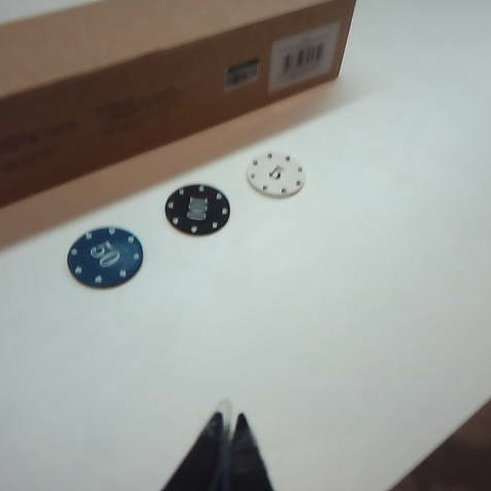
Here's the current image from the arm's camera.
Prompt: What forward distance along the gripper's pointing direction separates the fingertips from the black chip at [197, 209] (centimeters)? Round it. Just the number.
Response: 19

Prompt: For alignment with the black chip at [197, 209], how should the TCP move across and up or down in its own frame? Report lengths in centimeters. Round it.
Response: 4 to the left / 4 down

